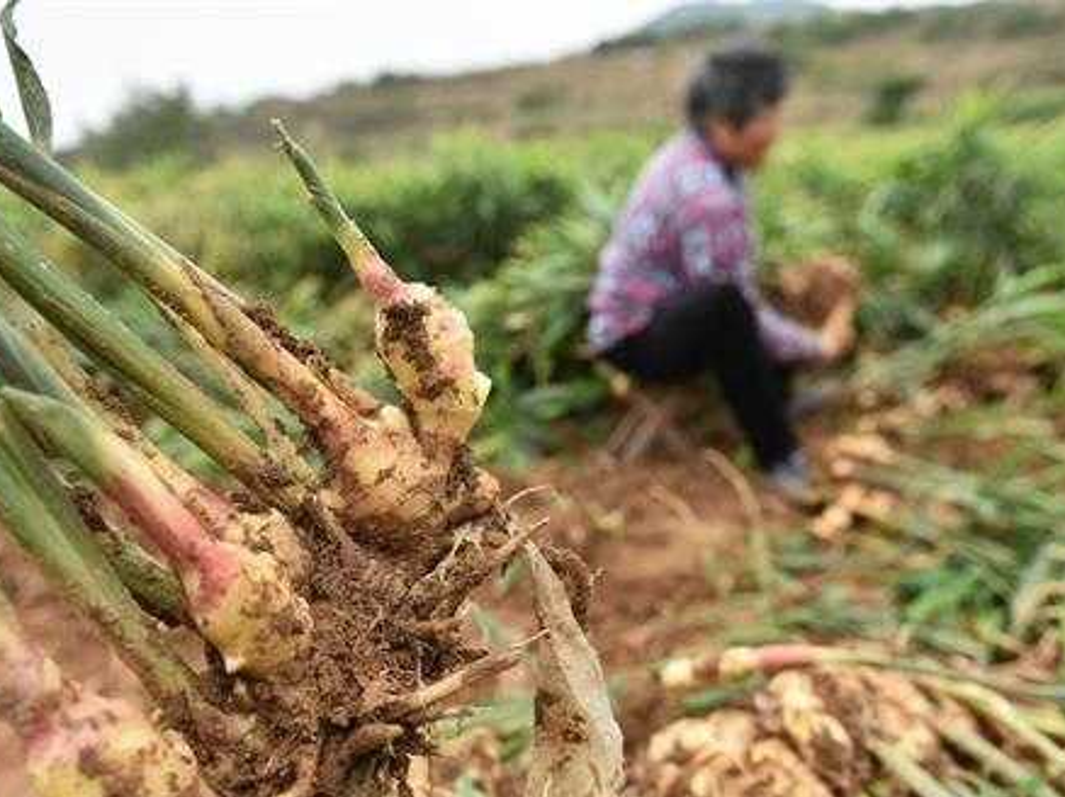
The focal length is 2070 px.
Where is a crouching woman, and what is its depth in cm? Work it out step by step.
Pixel: (711, 266)
Edge pixels: (706, 61), (774, 484)
Size in pixels = sqrt((774 - 706)**2 + (484 - 61)**2) = 428 px
Real size ~ 96.1 cm
Depth = focal length * real size / size in pixels = 2070 * 96.1 / 428 = 464.8 cm
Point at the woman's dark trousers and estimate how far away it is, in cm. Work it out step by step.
Pixel: (718, 353)
Edge pixels: (655, 309), (796, 438)
Size in pixels = sqrt((796 - 655)**2 + (438 - 309)**2) = 191 px
Real size ~ 42.9 cm
Depth = focal length * real size / size in pixels = 2070 * 42.9 / 191 = 464.9 cm
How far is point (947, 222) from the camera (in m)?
5.733
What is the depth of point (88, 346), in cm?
265.4
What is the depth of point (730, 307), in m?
4.586
